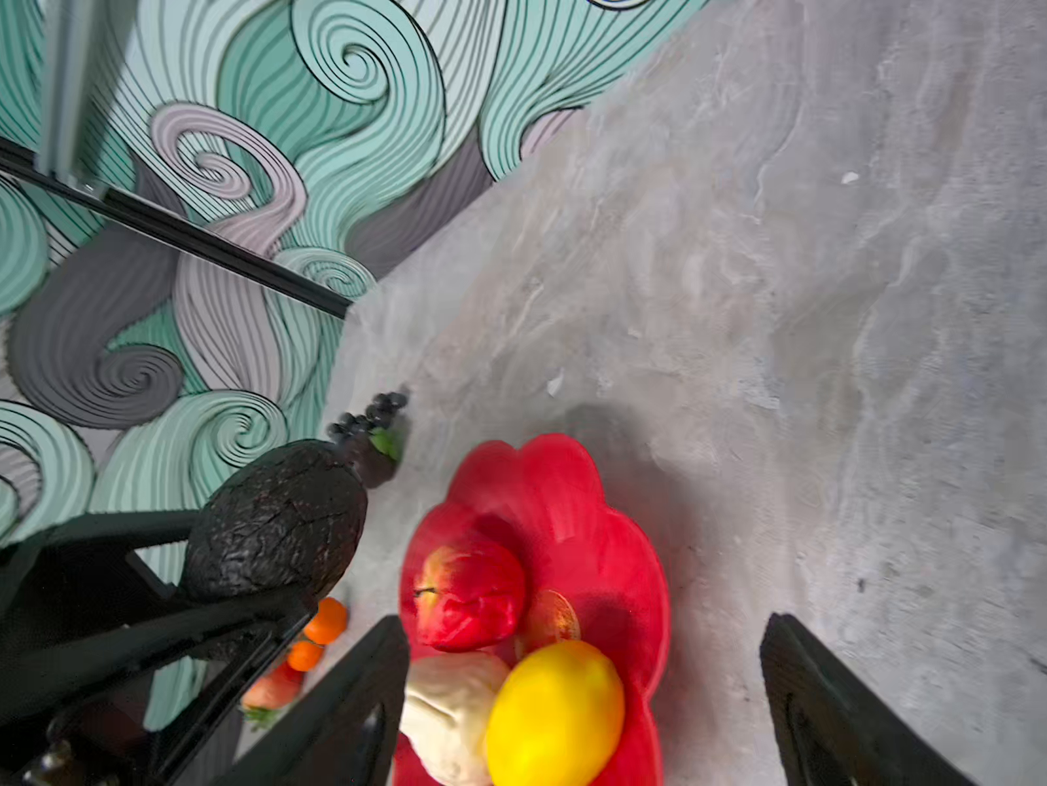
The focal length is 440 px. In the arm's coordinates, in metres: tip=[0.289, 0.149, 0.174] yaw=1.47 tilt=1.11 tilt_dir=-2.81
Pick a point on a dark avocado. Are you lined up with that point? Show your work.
Dark avocado: pixel (281, 521)
Where the gripper would land, going straight down: (808, 634)
Gap right in the picture ≈ -0.120 m
Gap up in the picture ≈ 0.036 m
Picture right, in the arm's axes = (cos(yaw), sin(yaw)) = (cos(1.47), sin(1.47)) = (0.101, 0.995)
Picture up, in the arm's axes = (-sin(yaw), cos(yaw)) = (-0.995, 0.101)
Move = gap right × picture right + gap up × picture up = -0.120 × (0.101, 0.995) + 0.036 × (-0.995, 0.101) = (-0.048, -0.116) m
Target = tip + move = (0.289, 0.149) + (-0.048, -0.116) = (0.241, 0.033) m
Distance to move = √((-0.048)² + (-0.116)²) = 0.126 m
Lined up (within 0.02 m)? 0.126 ≥ 0.02, so no
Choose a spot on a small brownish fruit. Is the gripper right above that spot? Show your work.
Small brownish fruit: pixel (549, 619)
Where the gripper would land, going straight down: (808, 634)
Gap right in the picture ≈ -0.166 m
Gap up in the picture ≈ 0.009 m
Picture right, in the arm's axes = (cos(yaw), sin(yaw)) = (cos(1.47), sin(1.47)) = (0.101, 0.995)
Picture up, in the arm's axes = (-sin(yaw), cos(yaw)) = (-0.995, 0.101)
Move = gap right × picture right + gap up × picture up = -0.166 × (0.101, 0.995) + 0.009 × (-0.995, 0.101) = (-0.026, -0.164) m
Target = tip + move = (0.289, 0.149) + (-0.026, -0.164) = (0.263, -0.015) m
Distance to move = √((-0.026)² + (-0.164)²) = 0.166 m
Lined up (within 0.02 m)? 0.166 ≥ 0.02, so no
